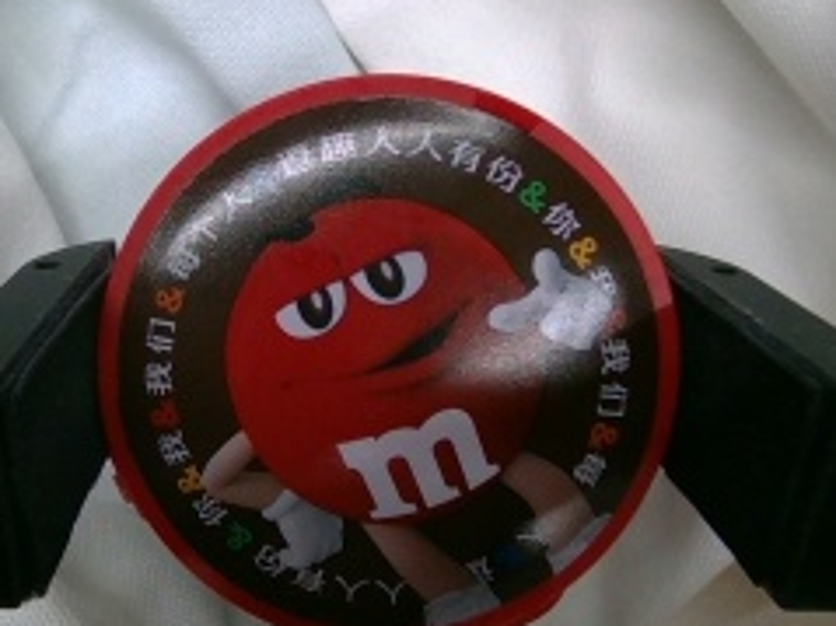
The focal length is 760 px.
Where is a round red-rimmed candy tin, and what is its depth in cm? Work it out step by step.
Pixel: (390, 323)
Edge pixels: (103, 361), (676, 361)
Apparent span = 676 - 103 = 573 px
Physical span ≈ 5.6 cm
Distance from the camera = focal length × physical span / apparent span = 760 × 5.6 / 573 = 7.4 cm
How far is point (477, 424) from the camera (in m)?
0.072
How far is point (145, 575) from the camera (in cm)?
11.8
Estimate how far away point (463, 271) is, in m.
0.072
